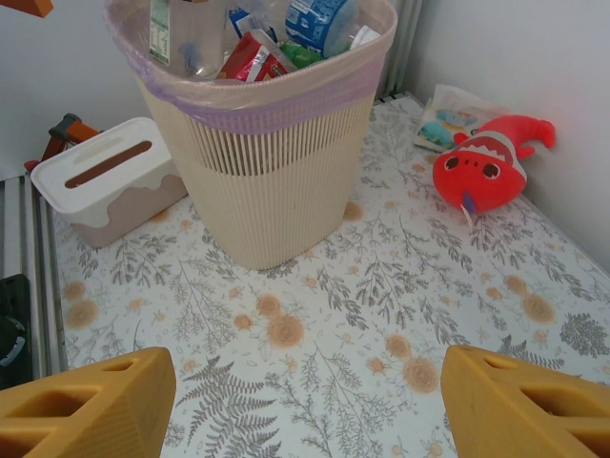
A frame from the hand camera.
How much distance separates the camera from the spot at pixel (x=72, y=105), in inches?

Roughly 23.3in from the viewpoint.

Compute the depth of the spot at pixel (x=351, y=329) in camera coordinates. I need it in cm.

The camera is 48.0cm from the spot at pixel (x=351, y=329).

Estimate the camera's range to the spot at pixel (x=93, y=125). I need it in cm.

63.0cm.

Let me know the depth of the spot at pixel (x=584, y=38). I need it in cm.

51.3cm from the camera.

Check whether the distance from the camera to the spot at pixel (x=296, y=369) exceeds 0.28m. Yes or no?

Yes.

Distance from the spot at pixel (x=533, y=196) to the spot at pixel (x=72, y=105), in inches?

Looks like 31.1in.

